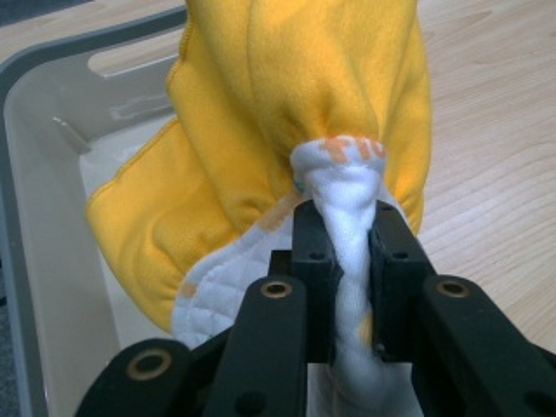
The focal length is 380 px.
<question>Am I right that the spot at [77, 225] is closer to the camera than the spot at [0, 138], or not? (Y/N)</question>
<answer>N</answer>
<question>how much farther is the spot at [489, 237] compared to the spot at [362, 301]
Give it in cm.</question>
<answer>19.1</answer>
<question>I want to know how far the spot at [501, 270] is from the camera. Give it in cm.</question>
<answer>26.5</answer>
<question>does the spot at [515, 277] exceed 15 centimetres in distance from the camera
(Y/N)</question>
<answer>Y</answer>
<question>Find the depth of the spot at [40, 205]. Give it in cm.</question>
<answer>23.8</answer>
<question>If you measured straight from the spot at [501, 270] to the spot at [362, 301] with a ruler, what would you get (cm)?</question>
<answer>23.3</answer>
